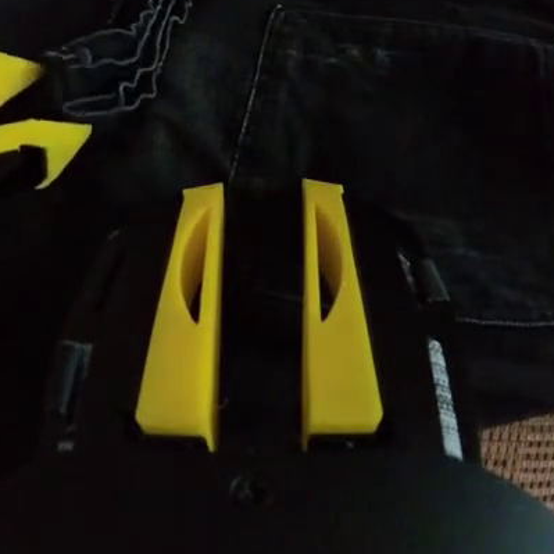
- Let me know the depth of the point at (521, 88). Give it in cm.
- 20 centimetres
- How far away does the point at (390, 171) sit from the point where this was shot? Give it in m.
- 0.21 metres
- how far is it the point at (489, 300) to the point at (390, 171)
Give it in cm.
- 9 centimetres
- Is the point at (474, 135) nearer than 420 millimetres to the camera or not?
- Yes
